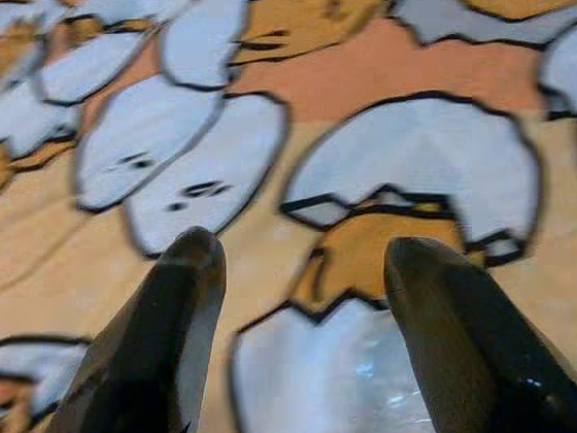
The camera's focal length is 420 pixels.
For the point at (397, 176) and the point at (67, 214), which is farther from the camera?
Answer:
the point at (67, 214)
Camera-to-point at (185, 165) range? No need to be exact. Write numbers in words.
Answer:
two hundred seventy-seven millimetres
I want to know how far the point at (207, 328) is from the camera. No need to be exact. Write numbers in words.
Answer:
seventy-nine millimetres
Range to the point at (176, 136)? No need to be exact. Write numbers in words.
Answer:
two hundred ninety-five millimetres
